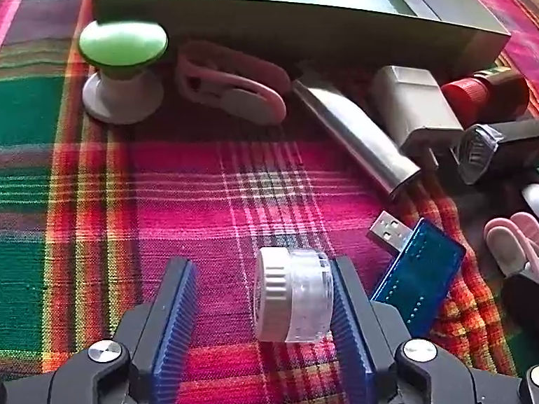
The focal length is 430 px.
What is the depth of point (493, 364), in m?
0.128
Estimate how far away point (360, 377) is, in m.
0.075
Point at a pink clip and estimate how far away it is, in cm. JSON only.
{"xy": [241, 84], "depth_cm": 16.7}
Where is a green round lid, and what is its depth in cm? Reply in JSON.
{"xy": [104, 43], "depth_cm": 14.5}
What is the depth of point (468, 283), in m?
0.149
